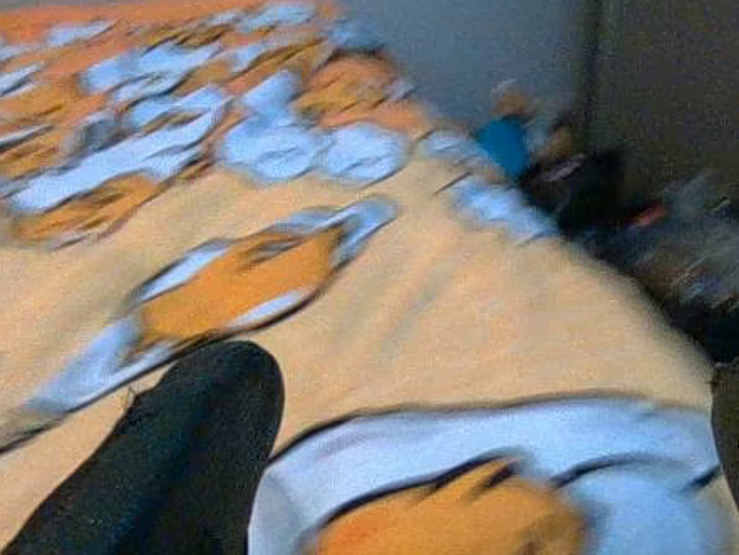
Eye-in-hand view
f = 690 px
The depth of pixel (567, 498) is 12.0 in.
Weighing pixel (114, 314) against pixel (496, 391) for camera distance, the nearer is pixel (496, 391).
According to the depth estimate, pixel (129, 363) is 15.8 in from the camera.
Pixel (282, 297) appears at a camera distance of 17.4 in.
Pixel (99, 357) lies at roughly 16.2 in from the camera.
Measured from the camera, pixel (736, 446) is 3.5 in away.
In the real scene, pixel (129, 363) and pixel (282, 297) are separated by 3.8 in, point to point.
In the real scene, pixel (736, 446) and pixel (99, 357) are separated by 15.1 in, point to point.
